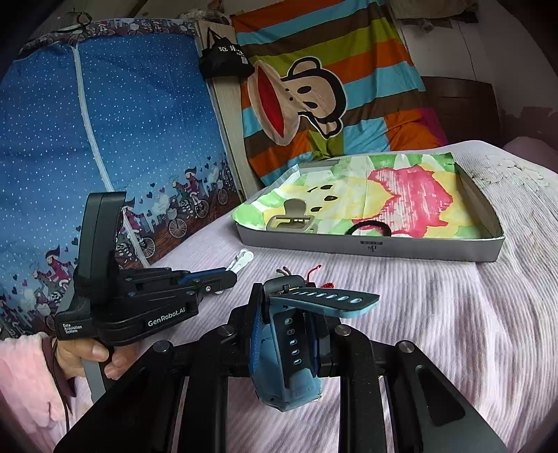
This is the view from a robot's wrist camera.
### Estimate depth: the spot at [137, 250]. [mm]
741 millimeters

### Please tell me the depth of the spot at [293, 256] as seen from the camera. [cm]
25.8 centimeters

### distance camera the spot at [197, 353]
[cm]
6.1 centimeters

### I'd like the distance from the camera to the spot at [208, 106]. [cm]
103.7 centimeters

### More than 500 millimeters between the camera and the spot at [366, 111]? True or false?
true

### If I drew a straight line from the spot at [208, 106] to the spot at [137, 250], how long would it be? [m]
0.884 meters

